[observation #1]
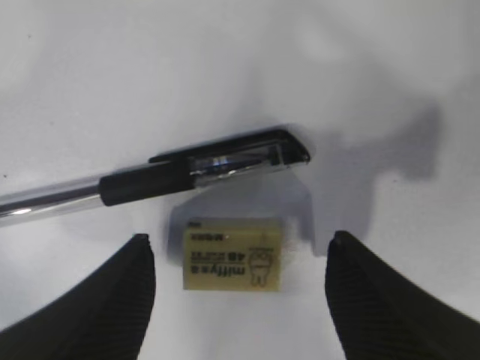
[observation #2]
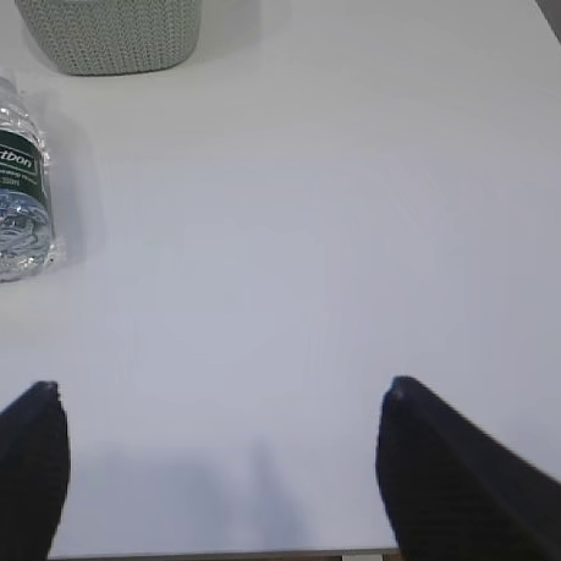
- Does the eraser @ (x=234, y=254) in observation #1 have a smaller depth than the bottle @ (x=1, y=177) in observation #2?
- Yep
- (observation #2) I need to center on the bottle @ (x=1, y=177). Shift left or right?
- Left
